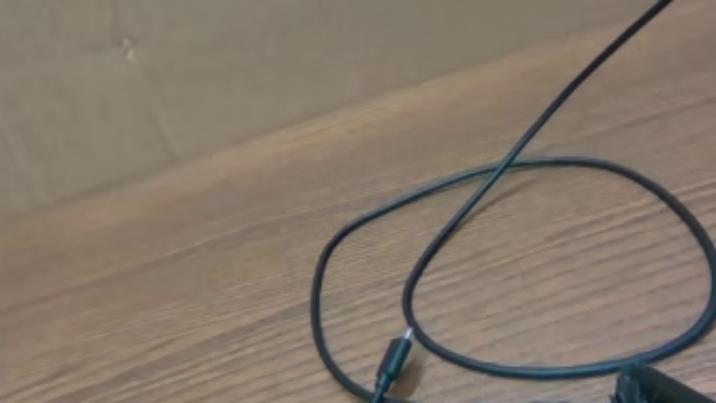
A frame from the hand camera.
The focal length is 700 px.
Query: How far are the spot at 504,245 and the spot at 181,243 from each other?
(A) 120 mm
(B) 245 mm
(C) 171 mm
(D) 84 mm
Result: (B) 245 mm
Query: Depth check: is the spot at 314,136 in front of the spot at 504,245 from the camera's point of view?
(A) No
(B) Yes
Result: (A) No
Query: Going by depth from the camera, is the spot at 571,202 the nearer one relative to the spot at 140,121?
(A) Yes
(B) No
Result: (A) Yes
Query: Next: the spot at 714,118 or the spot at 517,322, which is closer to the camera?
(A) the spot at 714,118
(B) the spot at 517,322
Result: (B) the spot at 517,322
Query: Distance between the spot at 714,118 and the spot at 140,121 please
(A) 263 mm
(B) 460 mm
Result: (B) 460 mm
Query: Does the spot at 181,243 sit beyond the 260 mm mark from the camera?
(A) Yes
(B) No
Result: (A) Yes
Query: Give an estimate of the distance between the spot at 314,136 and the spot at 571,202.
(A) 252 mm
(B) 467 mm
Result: (A) 252 mm
